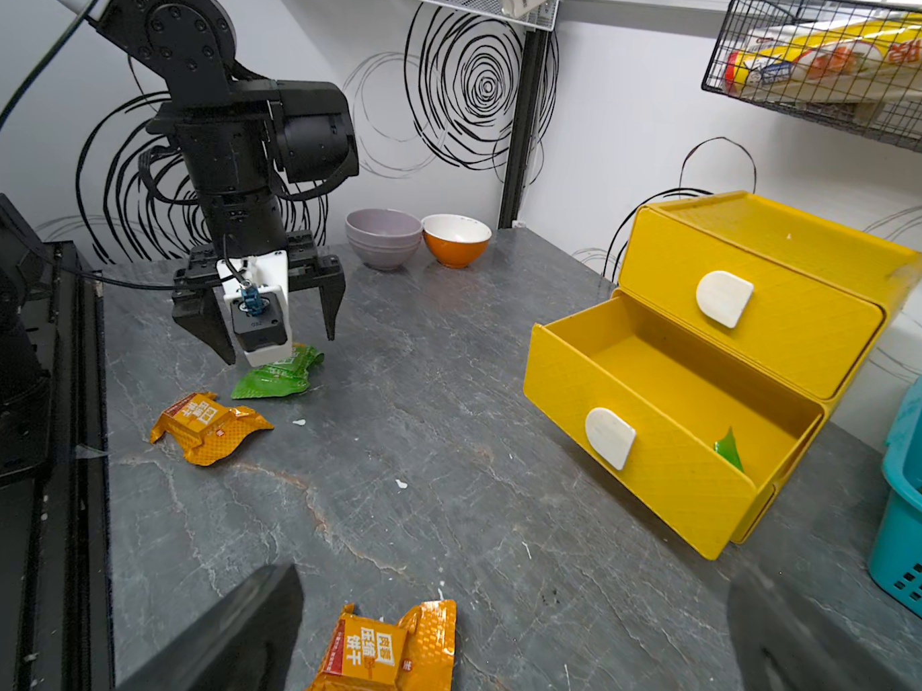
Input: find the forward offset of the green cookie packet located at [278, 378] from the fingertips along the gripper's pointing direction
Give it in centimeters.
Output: 31.1 centimetres
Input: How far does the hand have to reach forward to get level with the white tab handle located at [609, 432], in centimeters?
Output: 18.8 centimetres
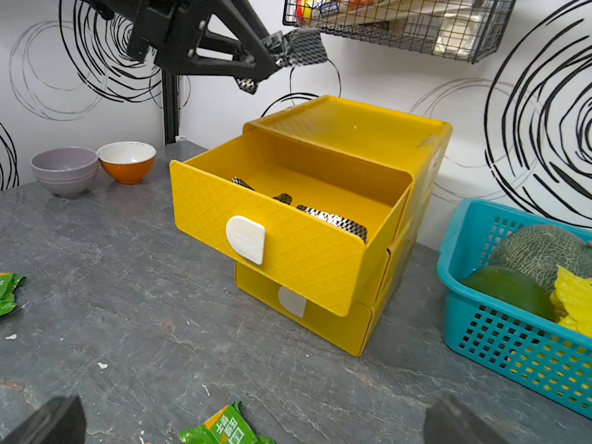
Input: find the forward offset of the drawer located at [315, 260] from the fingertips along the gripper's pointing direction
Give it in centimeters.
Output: 15.9 centimetres
